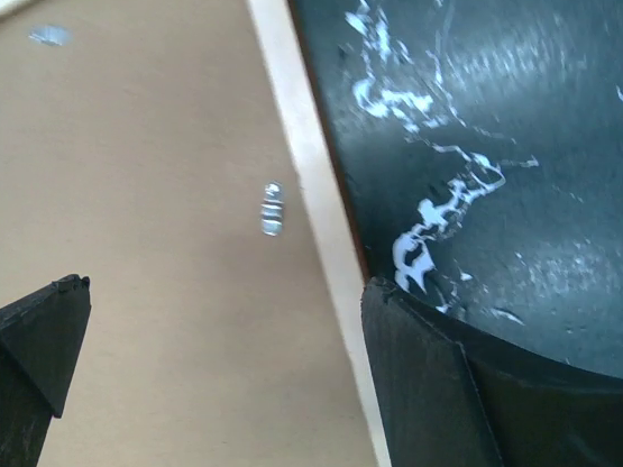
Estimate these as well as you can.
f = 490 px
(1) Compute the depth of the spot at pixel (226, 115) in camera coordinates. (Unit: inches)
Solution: 8.7 in
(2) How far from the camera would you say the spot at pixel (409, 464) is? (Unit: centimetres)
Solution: 11.1 cm
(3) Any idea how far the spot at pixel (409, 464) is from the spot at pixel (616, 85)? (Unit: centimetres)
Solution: 16.2 cm
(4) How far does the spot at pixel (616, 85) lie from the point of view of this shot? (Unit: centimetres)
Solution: 19.4 cm
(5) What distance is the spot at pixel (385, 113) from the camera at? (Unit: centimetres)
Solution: 21.0 cm
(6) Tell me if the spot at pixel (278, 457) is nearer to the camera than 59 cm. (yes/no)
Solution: yes
